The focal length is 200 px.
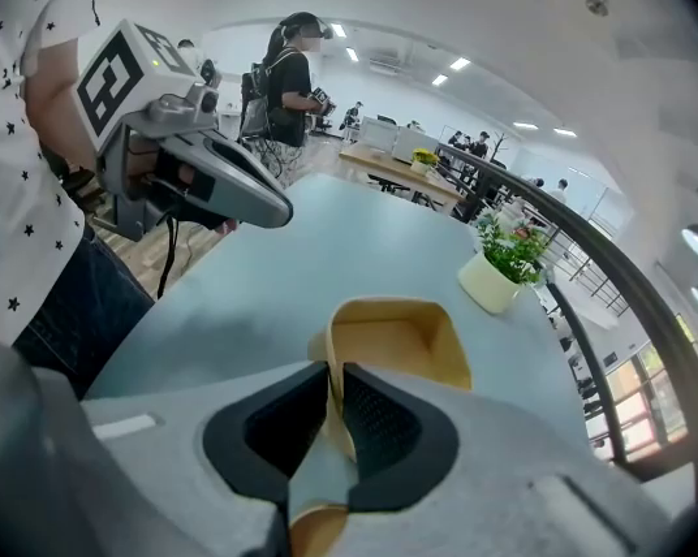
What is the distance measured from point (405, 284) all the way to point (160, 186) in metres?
0.36

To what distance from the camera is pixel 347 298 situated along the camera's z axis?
29.1 centimetres

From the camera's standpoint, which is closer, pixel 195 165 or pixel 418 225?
pixel 195 165

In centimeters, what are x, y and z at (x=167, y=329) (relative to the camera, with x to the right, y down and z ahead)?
(-21.5, 6.6, 17.9)

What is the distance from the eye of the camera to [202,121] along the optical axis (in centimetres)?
10.7

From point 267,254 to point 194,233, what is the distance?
60.91 inches

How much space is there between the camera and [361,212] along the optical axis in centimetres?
50.5

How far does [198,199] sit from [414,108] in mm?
6088

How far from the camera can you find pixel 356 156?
3.454 ft

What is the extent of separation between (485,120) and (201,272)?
254.44 inches

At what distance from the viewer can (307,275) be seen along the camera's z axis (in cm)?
30.4

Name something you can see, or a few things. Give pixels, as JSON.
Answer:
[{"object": "tan container", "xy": [400, 339]}]

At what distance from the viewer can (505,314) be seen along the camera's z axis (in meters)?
0.37

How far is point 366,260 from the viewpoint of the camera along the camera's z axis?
0.37 metres

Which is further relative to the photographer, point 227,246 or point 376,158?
point 376,158

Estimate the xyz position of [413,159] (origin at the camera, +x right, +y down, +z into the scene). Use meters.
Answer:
(0.440, -0.786, 1.148)

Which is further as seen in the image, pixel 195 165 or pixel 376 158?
pixel 376 158

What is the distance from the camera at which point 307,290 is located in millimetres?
283
